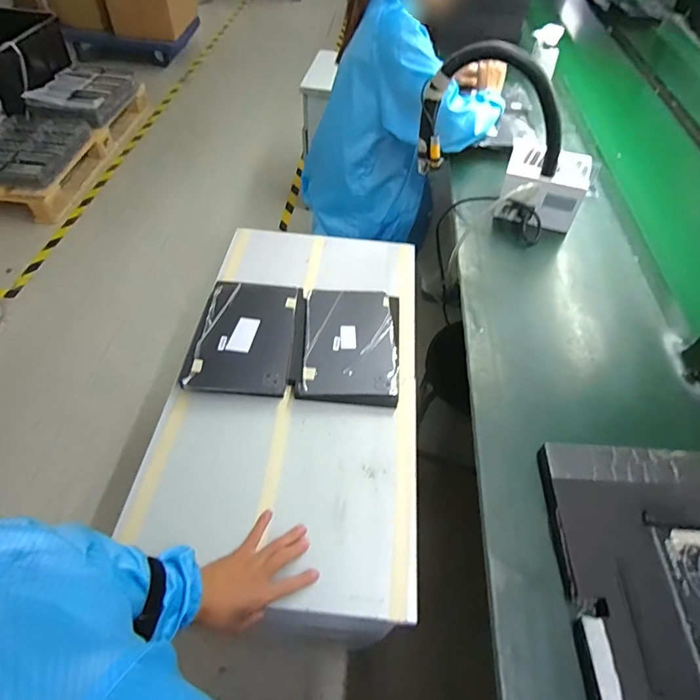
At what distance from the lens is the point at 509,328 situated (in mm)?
791

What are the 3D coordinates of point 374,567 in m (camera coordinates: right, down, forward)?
(0.034, 0.305, 0.627)

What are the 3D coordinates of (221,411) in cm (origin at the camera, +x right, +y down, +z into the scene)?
(-21.5, 10.3, 75.1)

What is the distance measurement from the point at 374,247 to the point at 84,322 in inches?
43.37

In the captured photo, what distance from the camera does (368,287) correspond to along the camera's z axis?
38.04 inches

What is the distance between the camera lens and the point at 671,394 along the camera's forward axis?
68.3 centimetres

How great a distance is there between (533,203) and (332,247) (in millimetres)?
444

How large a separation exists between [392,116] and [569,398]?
0.759 metres

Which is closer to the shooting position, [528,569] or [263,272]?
[528,569]

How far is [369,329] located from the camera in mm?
860

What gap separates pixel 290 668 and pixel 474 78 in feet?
5.025

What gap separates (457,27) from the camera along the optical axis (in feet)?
4.754

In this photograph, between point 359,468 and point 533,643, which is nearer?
point 533,643

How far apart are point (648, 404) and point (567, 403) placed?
0.120 metres

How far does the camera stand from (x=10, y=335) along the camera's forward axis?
1.462m

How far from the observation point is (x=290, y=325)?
0.852 metres

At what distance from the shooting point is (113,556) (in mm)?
458

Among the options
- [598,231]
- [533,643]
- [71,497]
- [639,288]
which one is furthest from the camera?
[71,497]

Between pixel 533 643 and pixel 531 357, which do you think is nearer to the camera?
pixel 533 643

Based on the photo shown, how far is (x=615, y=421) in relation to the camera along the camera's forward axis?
2.148ft

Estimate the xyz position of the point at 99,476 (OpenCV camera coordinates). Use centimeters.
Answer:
(-69.9, 35.4, 124.8)

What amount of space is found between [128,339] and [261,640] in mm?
1027

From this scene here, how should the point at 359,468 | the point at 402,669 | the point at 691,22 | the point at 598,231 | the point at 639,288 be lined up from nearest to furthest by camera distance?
the point at 359,468
the point at 639,288
the point at 598,231
the point at 402,669
the point at 691,22
